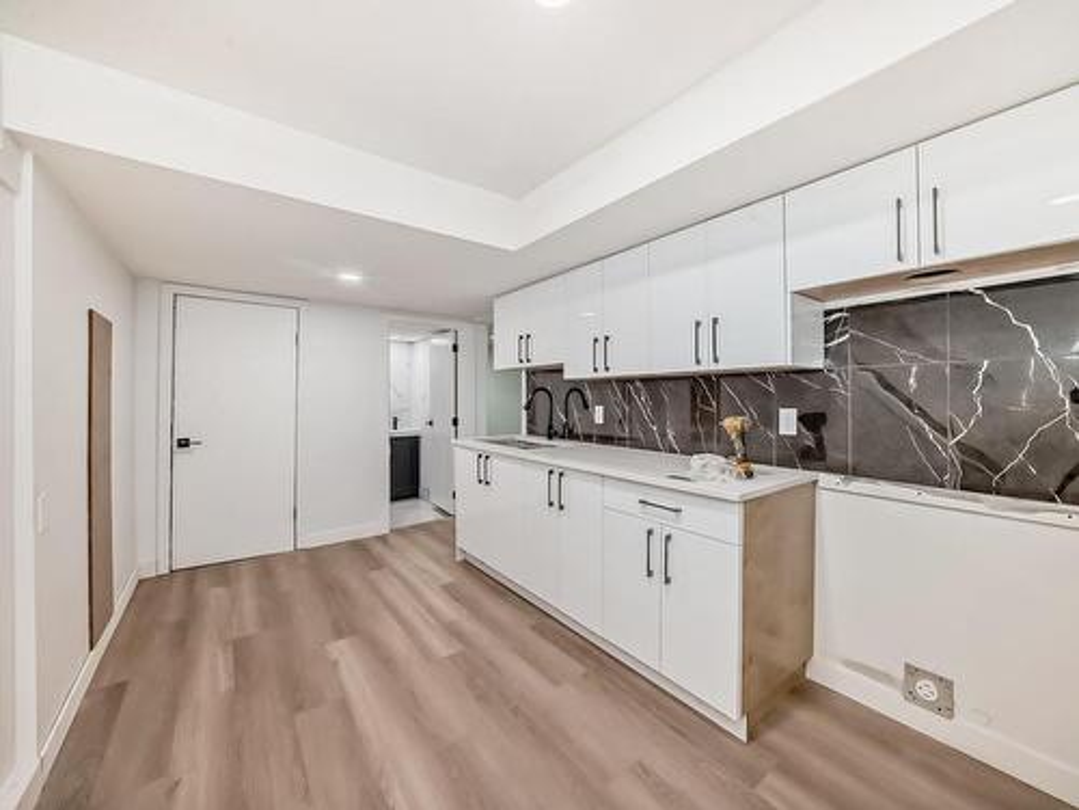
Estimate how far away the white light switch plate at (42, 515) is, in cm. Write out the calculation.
Edge pixels: (42, 492), (42, 533)
True size: about 14.7 cm
Size in pixels = 533 - 492 = 41 px
Focal length: about 440 px
Distance from the camera = focal length * true size / size in pixels = 440 * 14.7 / 41 = 157.8 cm
